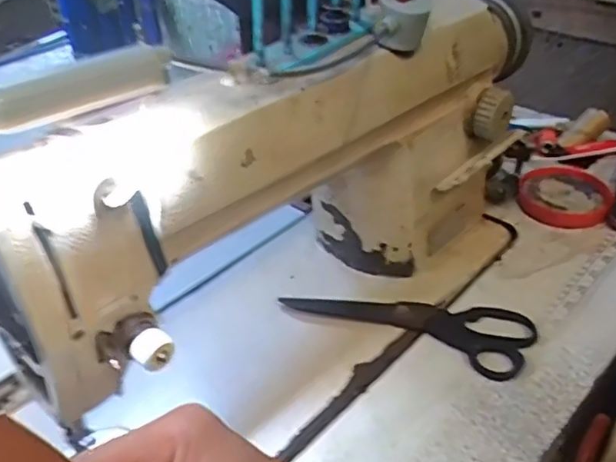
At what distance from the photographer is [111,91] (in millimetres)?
265

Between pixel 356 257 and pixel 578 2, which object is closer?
pixel 356 257

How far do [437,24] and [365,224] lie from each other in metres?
0.164

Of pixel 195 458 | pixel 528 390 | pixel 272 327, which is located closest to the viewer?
pixel 195 458

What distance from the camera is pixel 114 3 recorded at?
142.3cm

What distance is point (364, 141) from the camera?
421 mm

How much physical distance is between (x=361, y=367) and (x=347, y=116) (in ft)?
0.613

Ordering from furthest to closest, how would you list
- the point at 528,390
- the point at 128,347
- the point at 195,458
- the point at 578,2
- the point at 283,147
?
1. the point at 578,2
2. the point at 528,390
3. the point at 283,147
4. the point at 128,347
5. the point at 195,458

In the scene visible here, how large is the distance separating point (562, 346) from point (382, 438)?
0.159 meters

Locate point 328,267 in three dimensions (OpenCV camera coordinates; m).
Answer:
(0.018, 0.033, 0.545)

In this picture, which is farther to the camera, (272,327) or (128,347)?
(272,327)

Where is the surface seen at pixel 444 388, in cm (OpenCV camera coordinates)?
(9.7, 11.1, 43.6)

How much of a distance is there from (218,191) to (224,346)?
19.4 cm

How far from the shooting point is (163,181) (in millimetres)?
304

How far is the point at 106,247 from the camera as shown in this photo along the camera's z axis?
29.1 cm

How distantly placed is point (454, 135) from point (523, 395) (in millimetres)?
208

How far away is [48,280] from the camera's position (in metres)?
0.273

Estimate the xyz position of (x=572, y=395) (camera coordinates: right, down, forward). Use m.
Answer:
(0.182, 0.113, 0.425)

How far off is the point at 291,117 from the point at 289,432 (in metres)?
0.209

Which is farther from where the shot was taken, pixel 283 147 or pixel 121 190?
pixel 283 147

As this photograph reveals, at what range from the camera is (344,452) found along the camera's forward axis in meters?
0.400

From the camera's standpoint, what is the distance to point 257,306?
1.671 feet

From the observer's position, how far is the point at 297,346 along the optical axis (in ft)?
1.561
